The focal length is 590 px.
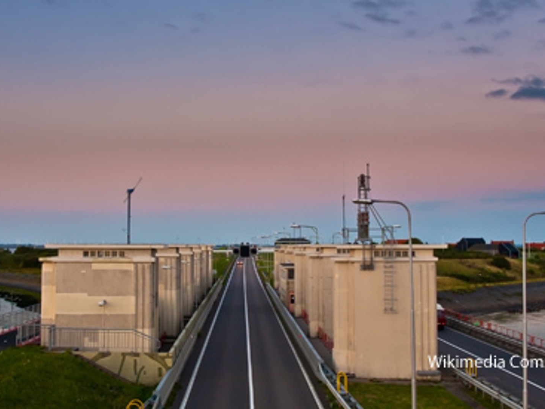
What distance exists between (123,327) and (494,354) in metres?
25.7

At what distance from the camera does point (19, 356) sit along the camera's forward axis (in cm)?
2756

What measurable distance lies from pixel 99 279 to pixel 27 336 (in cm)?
846

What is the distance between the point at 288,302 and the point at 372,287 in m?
30.5

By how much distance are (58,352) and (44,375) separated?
140 inches

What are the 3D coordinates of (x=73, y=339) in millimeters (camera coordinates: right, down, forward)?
(-10279, 6966, 30112)

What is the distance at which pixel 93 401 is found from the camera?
2510cm

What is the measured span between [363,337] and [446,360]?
863 cm

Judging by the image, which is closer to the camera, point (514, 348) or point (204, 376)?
point (204, 376)

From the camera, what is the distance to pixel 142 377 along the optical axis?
2934 centimetres

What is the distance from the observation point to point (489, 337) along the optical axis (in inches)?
1838

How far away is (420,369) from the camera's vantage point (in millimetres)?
31790

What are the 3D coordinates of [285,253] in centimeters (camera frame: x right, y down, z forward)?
(167, 631, 7653)

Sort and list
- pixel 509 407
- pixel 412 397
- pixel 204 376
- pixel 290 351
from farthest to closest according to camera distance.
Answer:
pixel 290 351 > pixel 204 376 > pixel 509 407 > pixel 412 397

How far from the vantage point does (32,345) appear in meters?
33.0

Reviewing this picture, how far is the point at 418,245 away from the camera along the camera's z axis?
1283 inches

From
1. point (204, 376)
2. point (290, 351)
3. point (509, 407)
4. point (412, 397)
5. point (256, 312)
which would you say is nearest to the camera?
point (412, 397)

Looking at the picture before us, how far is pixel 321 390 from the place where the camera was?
29212mm

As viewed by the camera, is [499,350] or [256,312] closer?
[499,350]

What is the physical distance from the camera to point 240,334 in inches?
1834

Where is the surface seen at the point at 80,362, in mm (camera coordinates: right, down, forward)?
(-9308, 7687, 28247)

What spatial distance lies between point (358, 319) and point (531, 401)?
8.93 metres
